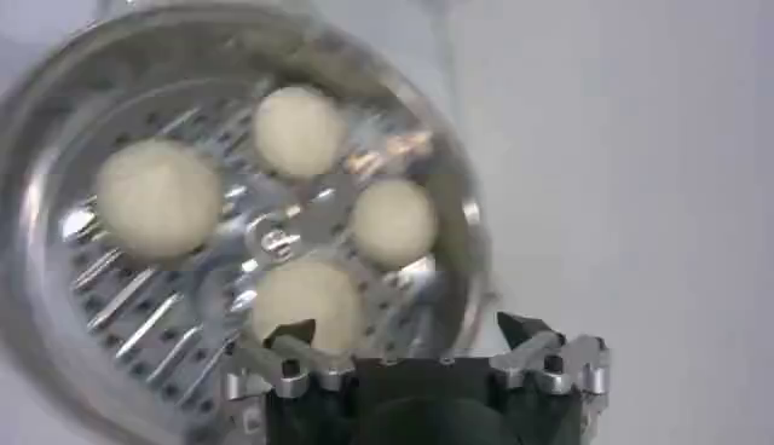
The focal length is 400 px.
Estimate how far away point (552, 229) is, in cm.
50.3
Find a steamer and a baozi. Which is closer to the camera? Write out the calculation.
Steamer: at (73, 145), depth ≈ 25.5 cm
Baozi: at (394, 221), depth ≈ 32.7 cm
Depths: 25.5 < 32.7
Answer: steamer
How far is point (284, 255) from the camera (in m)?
0.31
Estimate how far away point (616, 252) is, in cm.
43.1
